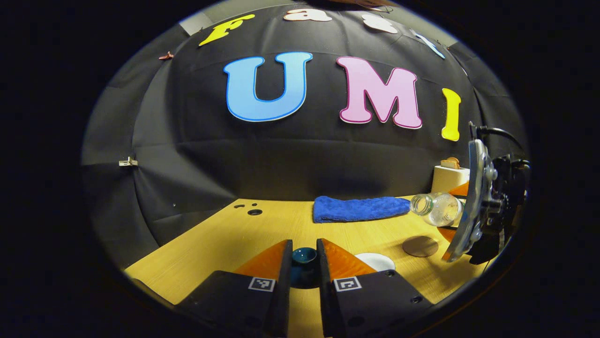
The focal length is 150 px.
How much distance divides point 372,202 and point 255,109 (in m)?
0.543

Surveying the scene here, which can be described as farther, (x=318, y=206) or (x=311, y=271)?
(x=318, y=206)

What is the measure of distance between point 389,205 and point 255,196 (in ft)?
1.698

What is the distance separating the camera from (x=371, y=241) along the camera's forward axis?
0.933 ft

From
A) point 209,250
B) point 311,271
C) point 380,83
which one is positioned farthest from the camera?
point 380,83

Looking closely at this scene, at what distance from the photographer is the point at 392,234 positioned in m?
0.294

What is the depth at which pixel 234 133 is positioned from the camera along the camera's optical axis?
1.538ft

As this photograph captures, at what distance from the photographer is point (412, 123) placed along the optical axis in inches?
16.09

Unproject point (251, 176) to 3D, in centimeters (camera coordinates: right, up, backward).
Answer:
(-18.9, -2.6, -55.0)

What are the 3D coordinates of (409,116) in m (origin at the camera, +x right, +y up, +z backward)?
(0.406, 0.229, -0.403)

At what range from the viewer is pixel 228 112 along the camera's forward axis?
1.435 feet

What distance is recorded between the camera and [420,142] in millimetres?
432

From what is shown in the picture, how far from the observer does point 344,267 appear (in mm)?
79

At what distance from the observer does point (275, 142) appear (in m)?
0.481

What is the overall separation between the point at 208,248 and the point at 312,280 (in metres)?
0.295

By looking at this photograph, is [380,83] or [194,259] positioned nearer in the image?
[194,259]

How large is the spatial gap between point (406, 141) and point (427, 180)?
254 millimetres

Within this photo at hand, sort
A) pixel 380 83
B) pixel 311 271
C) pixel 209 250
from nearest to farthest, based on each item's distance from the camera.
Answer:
pixel 311 271 → pixel 209 250 → pixel 380 83

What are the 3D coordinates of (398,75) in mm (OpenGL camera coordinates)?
(377, 416, -358)

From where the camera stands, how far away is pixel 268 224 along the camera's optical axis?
0.404 m

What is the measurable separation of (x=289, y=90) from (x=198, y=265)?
1.893 feet

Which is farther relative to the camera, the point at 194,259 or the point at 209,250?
the point at 209,250

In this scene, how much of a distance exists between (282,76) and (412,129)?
1.679 ft
